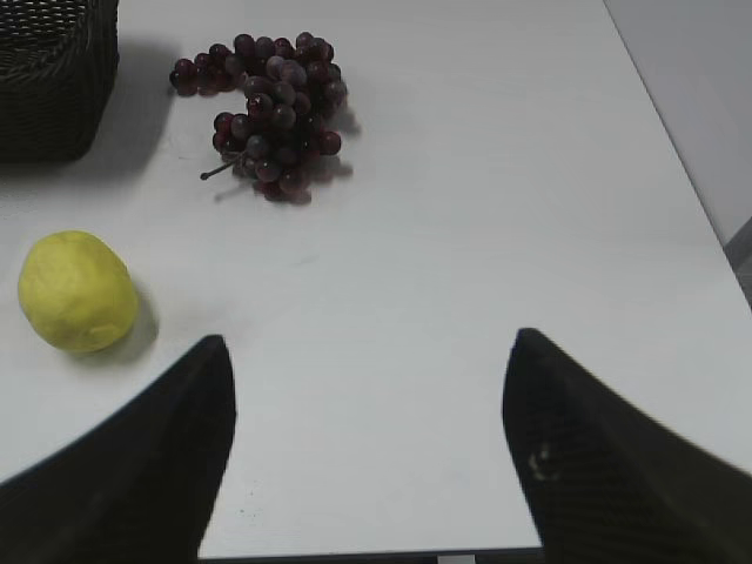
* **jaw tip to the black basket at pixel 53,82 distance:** 368 millimetres
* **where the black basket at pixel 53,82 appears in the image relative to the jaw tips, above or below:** above
